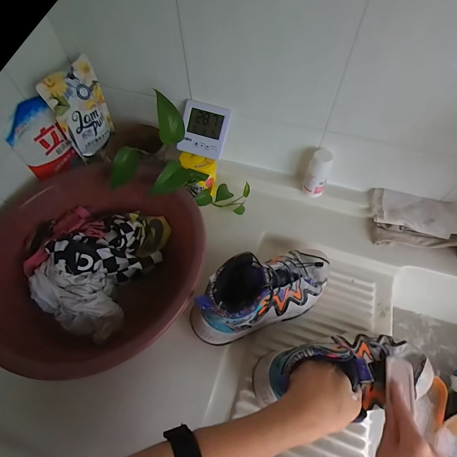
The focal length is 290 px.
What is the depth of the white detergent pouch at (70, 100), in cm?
58.2
